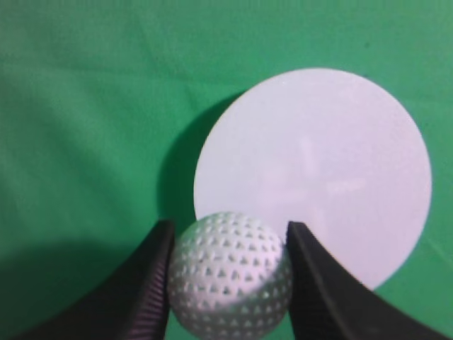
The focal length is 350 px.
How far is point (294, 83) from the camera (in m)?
0.179
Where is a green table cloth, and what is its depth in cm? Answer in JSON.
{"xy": [84, 127], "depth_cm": 20.0}
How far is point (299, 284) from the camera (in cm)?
9.4
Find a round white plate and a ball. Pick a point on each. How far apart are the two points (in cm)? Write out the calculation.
Round white plate: at (325, 162), depth ~ 17.8 cm
Ball: at (230, 273), depth ~ 8.8 cm
Difference across the image ~ 5.6 cm
Depth difference = 17.8 - 8.8 = 9.0 cm
Straight-line distance = sqrt(difference across the image**2 + depth difference**2) = sqrt(5.6**2 + 9.0**2) = 10.6 cm
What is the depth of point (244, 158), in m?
0.182
